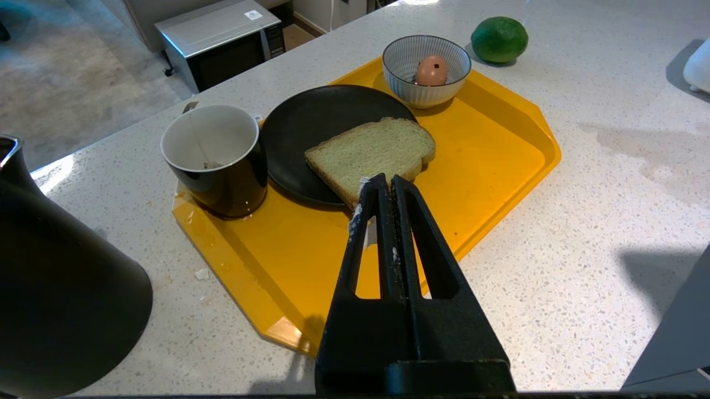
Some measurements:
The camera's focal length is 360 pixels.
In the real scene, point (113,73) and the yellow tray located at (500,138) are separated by 85.1 in, point to point.
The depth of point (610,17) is 26.1 in.
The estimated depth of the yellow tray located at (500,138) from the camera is 18.8 in.
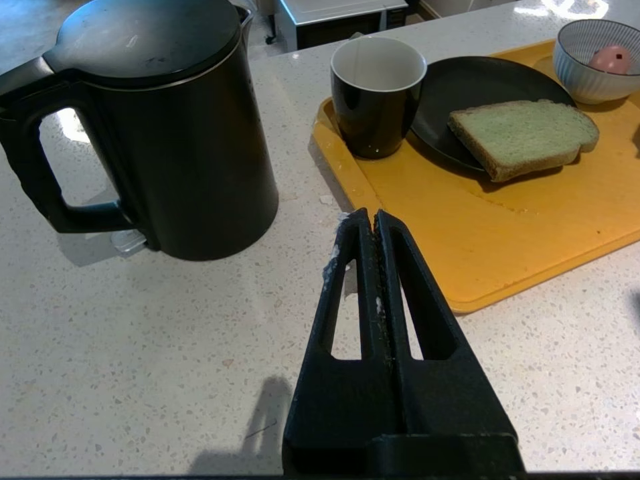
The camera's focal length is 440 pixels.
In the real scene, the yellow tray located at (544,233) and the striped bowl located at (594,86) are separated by 8.0 in, point to point.
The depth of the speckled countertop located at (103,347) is 14.0 in.
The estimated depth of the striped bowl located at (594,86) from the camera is 19.0 in.
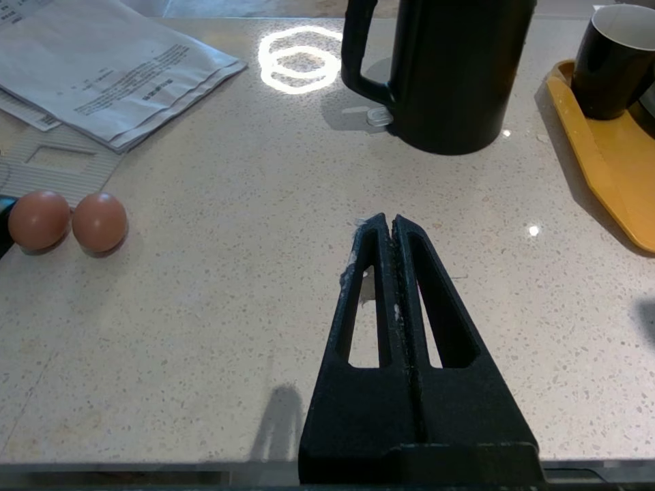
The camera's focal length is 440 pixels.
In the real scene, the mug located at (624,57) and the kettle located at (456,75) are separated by 7.3 in, point to point.
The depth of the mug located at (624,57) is 17.2 in.
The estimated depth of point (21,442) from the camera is 12.8 in.
